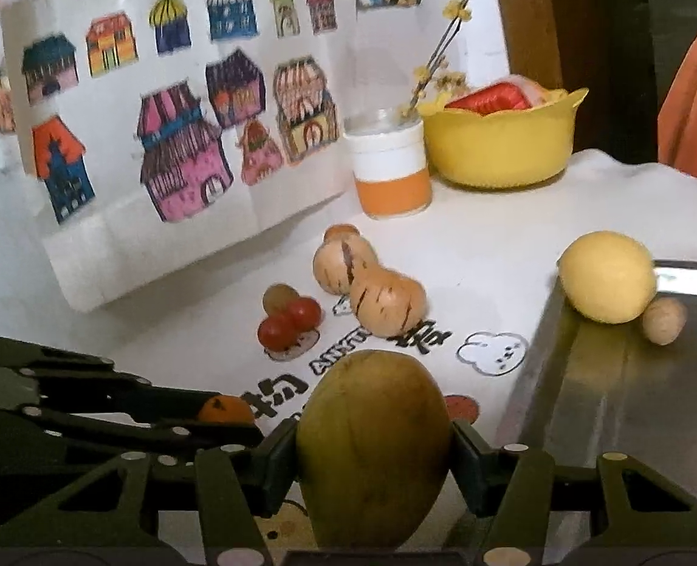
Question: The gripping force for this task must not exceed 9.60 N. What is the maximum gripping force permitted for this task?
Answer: The maximum permitted gripping force is 9.60 N.

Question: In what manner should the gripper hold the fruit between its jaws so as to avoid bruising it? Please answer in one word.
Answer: Gently

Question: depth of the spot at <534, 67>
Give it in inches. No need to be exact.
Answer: 21 inches

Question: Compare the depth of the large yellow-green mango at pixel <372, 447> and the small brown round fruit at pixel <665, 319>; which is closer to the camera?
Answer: the large yellow-green mango

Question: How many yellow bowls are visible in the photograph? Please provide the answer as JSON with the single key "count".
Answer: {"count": 1}

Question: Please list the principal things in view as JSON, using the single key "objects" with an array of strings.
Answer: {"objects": ["black gripper", "yellow-green mango-like fruit", "yellow lemon-like fruit", "small brown round item", "small red round fruits", "round tan items with dark streaks", "orange-and-white container", "yellow bowl", "sheet with colorful house drawings", "dark metallic tray", "white printed table surface"]}

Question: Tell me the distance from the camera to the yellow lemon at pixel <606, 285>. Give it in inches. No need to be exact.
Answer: 9 inches

